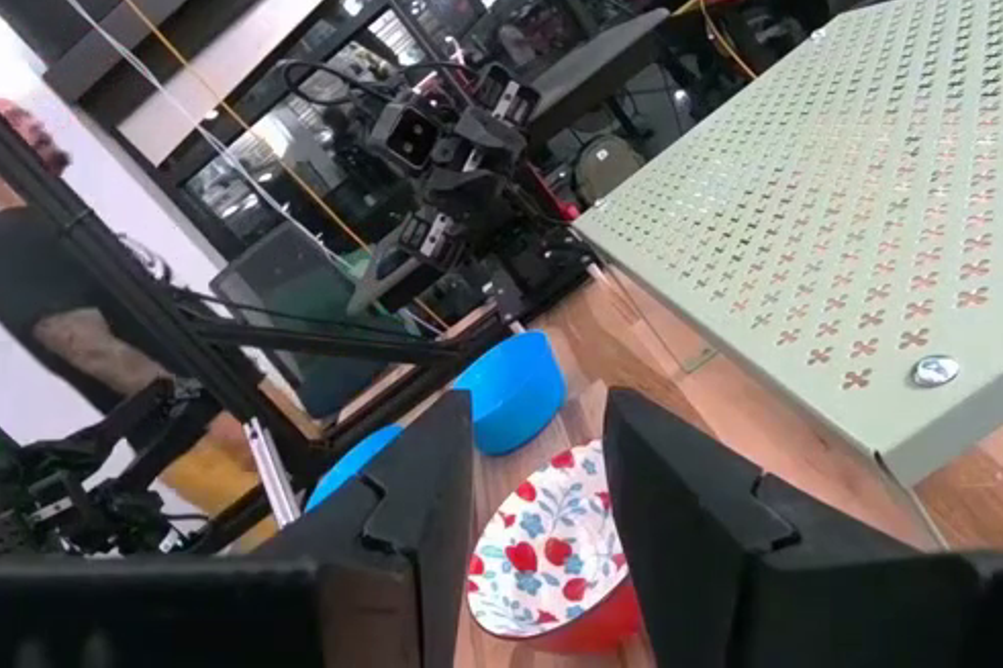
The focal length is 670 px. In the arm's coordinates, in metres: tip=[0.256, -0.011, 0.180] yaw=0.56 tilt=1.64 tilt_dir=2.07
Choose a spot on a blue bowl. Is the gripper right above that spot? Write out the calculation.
Blue bowl: at (521, 405)
Going straight down, the gripper lands at: (750, 662)
Offset right in the image ≈ -0.091 m
Offset up in the image ≈ 0.393 m
Image right, in the arm's axes = (cos(yaw), sin(yaw)) = (cos(0.56), sin(0.56)) = (0.847, 0.531)
Image up, in the arm's axes = (-sin(yaw), cos(yaw)) = (-0.531, 0.847)
Move = offset right × image right + offset up × image up = -0.091 × (0.847, 0.531) + 0.393 × (-0.531, 0.847) = (-0.286, 0.285) m
Goal = tip + move = (0.256, -0.011) + (-0.286, 0.285) = (-0.030, 0.274) m
Distance to move = √((-0.286)² + 0.285²) = 0.404 m
Lined up (within 0.02 m)? 0.404 ≥ 0.02, so no
